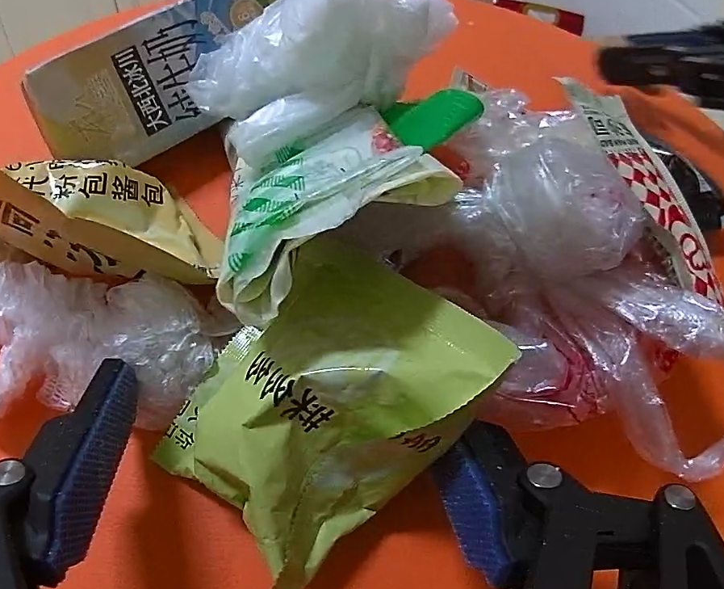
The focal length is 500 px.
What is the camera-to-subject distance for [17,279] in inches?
4.73

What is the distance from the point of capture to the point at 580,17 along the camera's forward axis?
107.0cm

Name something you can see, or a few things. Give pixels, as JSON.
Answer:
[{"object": "green snack packet", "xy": [336, 391]}, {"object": "yellow packet", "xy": [85, 229]}, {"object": "milk carton", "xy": [142, 84]}]

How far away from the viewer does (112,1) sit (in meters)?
1.31

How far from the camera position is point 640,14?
2.872 ft

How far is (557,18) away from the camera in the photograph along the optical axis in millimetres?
1094
